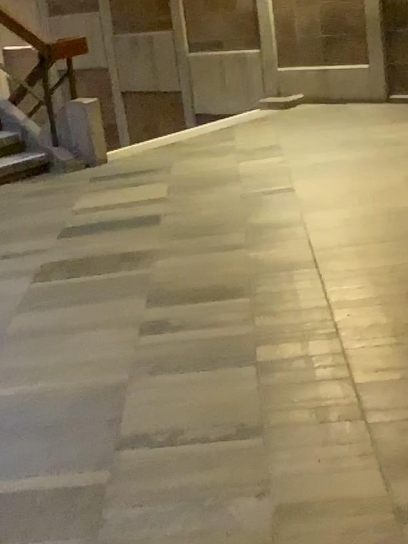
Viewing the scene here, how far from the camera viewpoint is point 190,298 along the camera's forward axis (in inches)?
179

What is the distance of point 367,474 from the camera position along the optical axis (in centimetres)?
290

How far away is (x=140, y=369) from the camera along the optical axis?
385 cm

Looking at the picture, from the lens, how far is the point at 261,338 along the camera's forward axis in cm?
398

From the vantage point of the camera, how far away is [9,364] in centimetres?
406

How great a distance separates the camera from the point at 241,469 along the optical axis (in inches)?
119

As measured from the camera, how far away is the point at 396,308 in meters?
4.07
